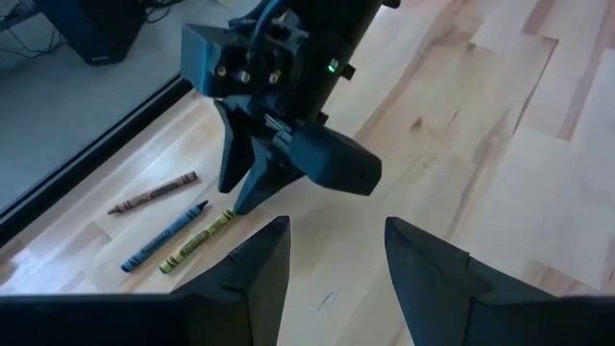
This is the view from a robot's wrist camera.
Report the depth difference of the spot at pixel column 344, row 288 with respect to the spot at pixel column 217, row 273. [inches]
It's 6.7 inches farther away.
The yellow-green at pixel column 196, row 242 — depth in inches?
It's 10.7 inches away.
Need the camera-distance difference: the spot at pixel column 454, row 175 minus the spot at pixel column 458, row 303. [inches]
By about 8.5 inches.
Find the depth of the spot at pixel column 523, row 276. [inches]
Depth: 8.8 inches.
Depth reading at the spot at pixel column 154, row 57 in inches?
Its depth is about 79.0 inches.
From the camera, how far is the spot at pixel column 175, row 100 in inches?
That's 15.4 inches.
